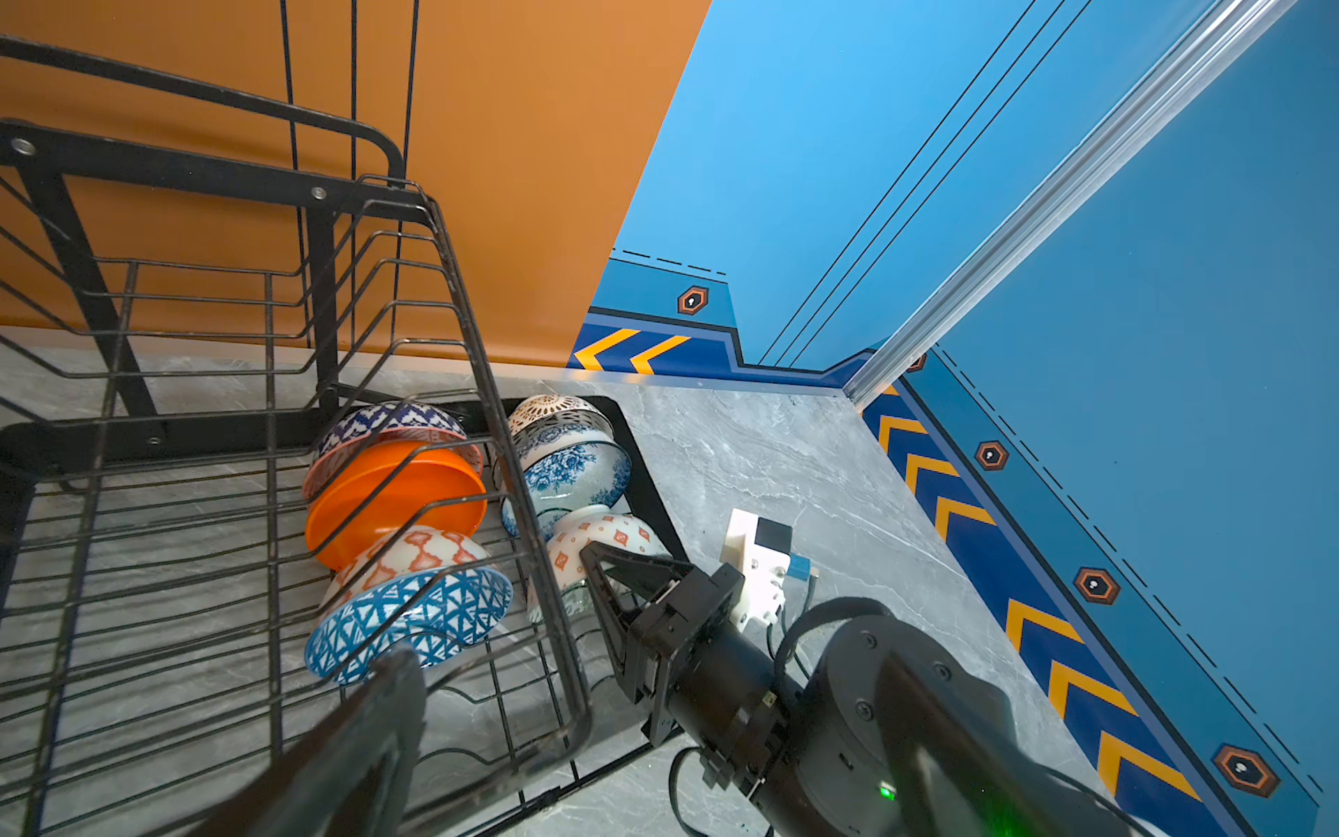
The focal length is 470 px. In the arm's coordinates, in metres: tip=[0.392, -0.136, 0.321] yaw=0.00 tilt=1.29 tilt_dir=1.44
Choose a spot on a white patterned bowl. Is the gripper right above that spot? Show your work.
White patterned bowl: at (411, 423)
Spot straight below the gripper: below the image
Error right in the image: about -0.092 m
Error up in the image: about 0.192 m
Image right, in the arm's axes = (cos(yaw), sin(yaw)) = (cos(0.00), sin(0.00)) = (1.000, 0.000)
Image up, in the arm's axes = (-sin(yaw), cos(yaw)) = (0.000, 1.000)
Move = error right * image right + error up * image up = -0.092 * (1.000, 0.000) + 0.192 * (0.000, 1.000) = (-0.092, 0.192) m
Target = tip + move = (0.392, -0.136) + (-0.092, 0.192) = (0.300, 0.056) m
Length of the move = sqrt((-0.092)^2 + 0.192^2) = 0.213 m
Lined up (within 0.02 m)? 0.213 >= 0.02, so no
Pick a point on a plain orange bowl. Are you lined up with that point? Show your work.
Plain orange bowl: at (439, 475)
Spot straight below the gripper: below the image
Error right in the image: about -0.065 m
Error up in the image: about 0.172 m
Image right, in the arm's axes = (cos(yaw), sin(yaw)) = (cos(0.00), sin(0.00)) = (1.000, 0.000)
Image up, in the arm's axes = (-sin(yaw), cos(yaw)) = (0.000, 1.000)
Move = error right * image right + error up * image up = -0.065 * (1.000, 0.000) + 0.172 * (0.000, 1.000) = (-0.065, 0.172) m
Target = tip + move = (0.392, -0.136) + (-0.065, 0.172) = (0.327, 0.036) m
Length of the move = sqrt((-0.065)^2 + 0.172^2) = 0.184 m
Lined up (within 0.02 m)? 0.184 >= 0.02, so no
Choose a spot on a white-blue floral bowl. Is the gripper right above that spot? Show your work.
White-blue floral bowl: at (579, 478)
Spot straight below the gripper: below the image
Error right in the image: about 0.050 m
Error up in the image: about 0.253 m
Image right, in the arm's axes = (cos(yaw), sin(yaw)) = (cos(0.00), sin(0.00)) = (1.000, 0.000)
Image up, in the arm's axes = (-sin(yaw), cos(yaw)) = (0.000, 1.000)
Move = error right * image right + error up * image up = 0.050 * (1.000, 0.000) + 0.253 * (0.000, 1.000) = (0.050, 0.253) m
Target = tip + move = (0.392, -0.136) + (0.050, 0.253) = (0.442, 0.117) m
Length of the move = sqrt(0.050^2 + 0.253^2) = 0.258 m
Lined up (within 0.02 m)? 0.258 >= 0.02, so no
